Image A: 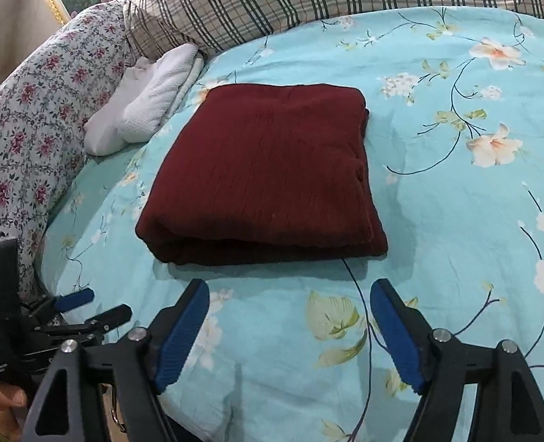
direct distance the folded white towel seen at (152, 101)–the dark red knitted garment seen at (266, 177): 49.0 centimetres
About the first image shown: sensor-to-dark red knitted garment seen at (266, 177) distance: 20.0 centimetres
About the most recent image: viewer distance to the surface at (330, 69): 38.1 centimetres
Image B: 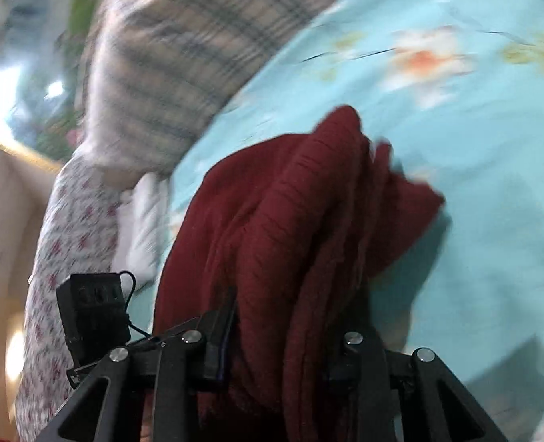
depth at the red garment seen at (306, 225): 9.8 centimetres
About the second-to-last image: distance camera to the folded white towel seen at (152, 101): 52.0 centimetres
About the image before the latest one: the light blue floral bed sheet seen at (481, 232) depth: 14.1 centimetres
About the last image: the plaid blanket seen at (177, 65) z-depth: 36.4 centimetres
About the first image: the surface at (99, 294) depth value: 29.2 centimetres
